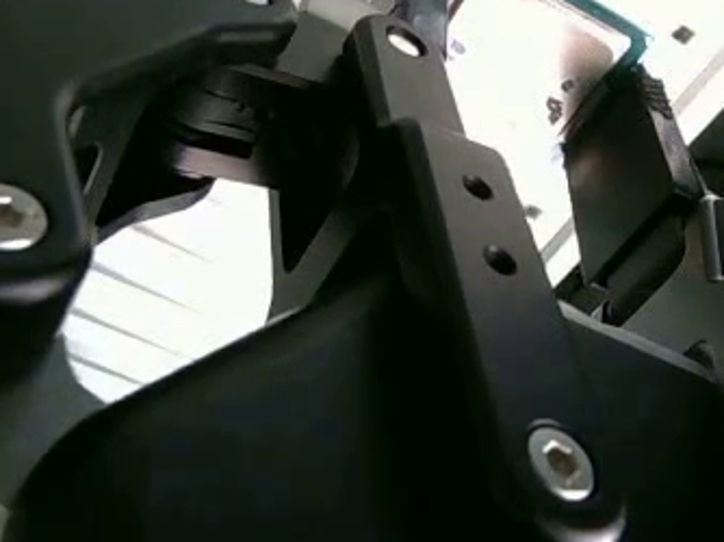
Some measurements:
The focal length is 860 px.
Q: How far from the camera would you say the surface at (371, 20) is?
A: The range from the camera to the surface at (371, 20) is 0.112 m.
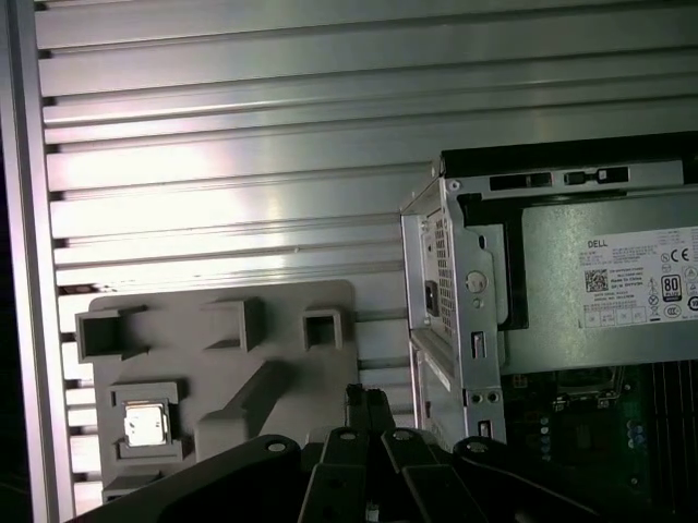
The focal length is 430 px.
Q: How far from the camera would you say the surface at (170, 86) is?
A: The range from the camera to the surface at (170, 86) is 0.358 m.
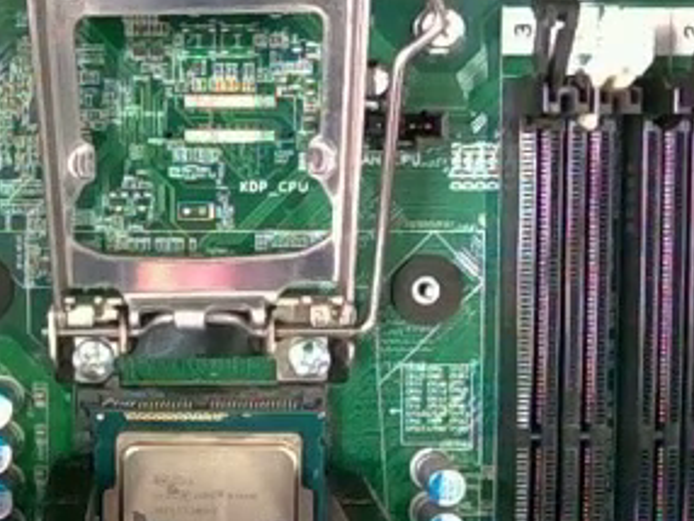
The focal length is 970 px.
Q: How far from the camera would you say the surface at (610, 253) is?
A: The range from the camera to the surface at (610, 253) is 0.169 m.
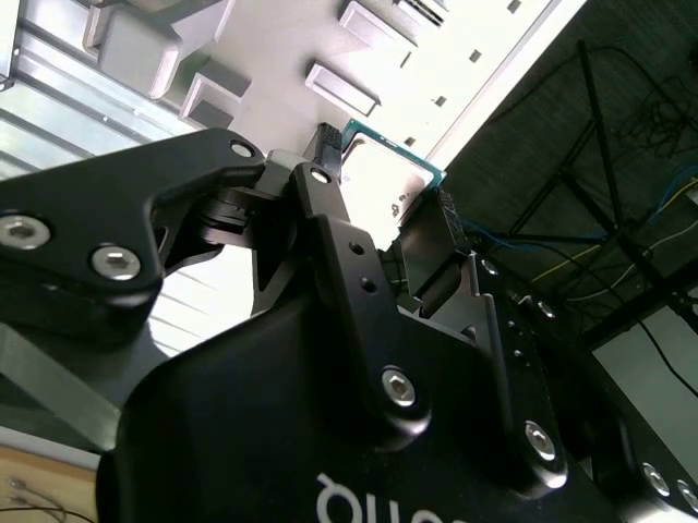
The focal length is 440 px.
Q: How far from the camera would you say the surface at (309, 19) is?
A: The range from the camera to the surface at (309, 19) is 0.299 m.
